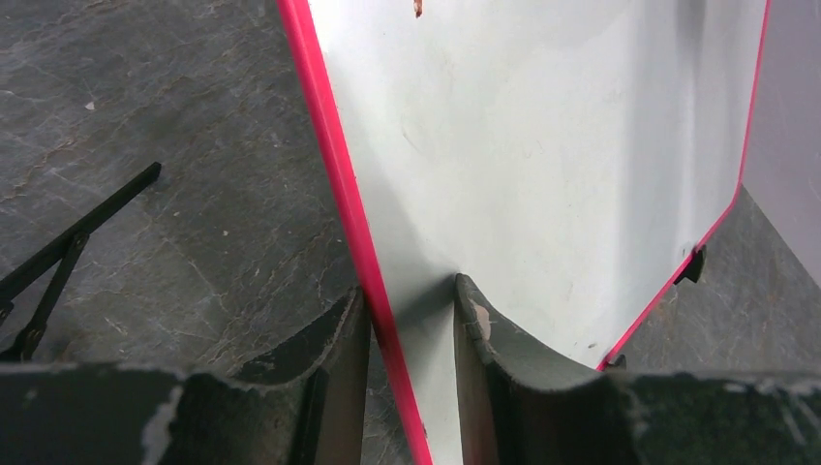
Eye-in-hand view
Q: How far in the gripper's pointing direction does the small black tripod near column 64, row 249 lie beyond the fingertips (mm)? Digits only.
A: 38
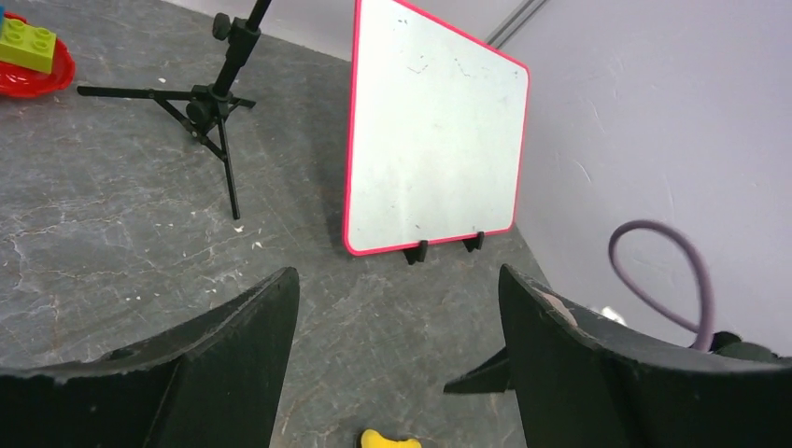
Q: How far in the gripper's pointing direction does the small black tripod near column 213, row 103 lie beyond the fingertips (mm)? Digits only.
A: 266
